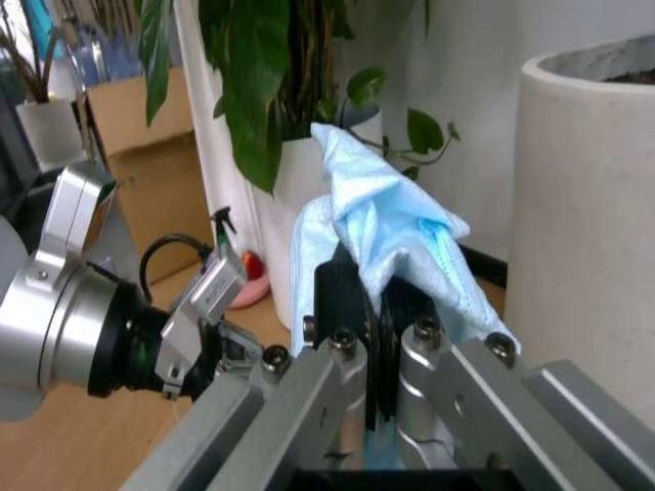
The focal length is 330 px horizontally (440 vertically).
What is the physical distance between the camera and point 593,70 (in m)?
0.44

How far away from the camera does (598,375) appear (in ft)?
0.93

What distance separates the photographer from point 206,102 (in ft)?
3.29

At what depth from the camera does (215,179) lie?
1091 millimetres

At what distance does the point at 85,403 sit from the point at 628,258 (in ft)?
3.53

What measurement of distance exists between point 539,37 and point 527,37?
2.6 centimetres

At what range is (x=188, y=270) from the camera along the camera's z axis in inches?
49.27

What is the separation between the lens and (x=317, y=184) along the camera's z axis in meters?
0.71

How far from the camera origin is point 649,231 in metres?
0.23

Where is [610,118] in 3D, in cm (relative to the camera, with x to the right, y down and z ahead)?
(20.8, -7.1, 23.6)

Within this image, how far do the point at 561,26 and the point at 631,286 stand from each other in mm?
619

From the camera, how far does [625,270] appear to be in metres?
0.24

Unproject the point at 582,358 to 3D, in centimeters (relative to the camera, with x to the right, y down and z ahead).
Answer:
(23.3, 7.4, 29.3)
